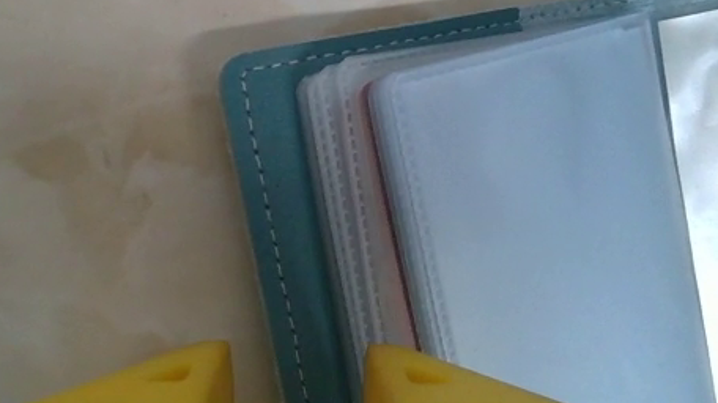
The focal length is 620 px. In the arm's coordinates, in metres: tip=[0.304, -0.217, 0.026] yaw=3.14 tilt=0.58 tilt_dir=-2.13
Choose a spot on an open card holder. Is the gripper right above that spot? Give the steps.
Open card holder: at (268, 238)
Where the gripper would land: (280, 356)
Offset right in the picture ≈ -0.002 m
Offset up in the picture ≈ 0.019 m
Picture right, in the arm's axes = (cos(yaw), sin(yaw)) = (cos(3.14), sin(3.14)) = (-1.000, 0.002)
Picture up, in the arm's axes = (-sin(yaw), cos(yaw)) = (-0.002, -1.000)
Move = offset right · picture right + offset up · picture up = -0.002 · (-1.000, 0.002) + 0.019 · (-0.002, -1.000) = (0.002, -0.019) m
Target = tip + move = (0.304, -0.217) + (0.002, -0.019) = (0.306, -0.236) m
Distance to move = √(0.002² + (-0.019)²) = 0.019 m
Lined up (within 0.02 m)? 0.019 < 0.02, so yes
